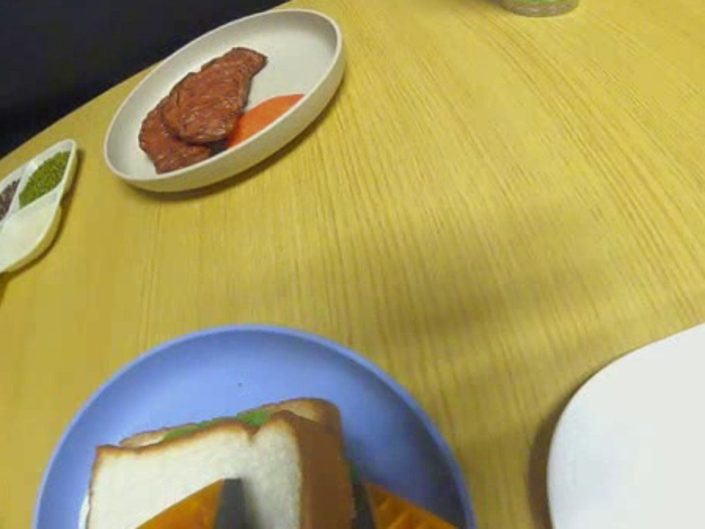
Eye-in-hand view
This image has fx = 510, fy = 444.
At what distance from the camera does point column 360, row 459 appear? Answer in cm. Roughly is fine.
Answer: Around 18cm
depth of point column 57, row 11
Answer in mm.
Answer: Around 440mm
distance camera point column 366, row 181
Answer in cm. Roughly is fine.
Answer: Around 28cm
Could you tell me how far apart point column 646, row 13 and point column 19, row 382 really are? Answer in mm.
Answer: Around 527mm
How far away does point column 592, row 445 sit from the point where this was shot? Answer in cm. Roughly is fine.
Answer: Around 16cm
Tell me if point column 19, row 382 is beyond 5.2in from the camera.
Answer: Yes
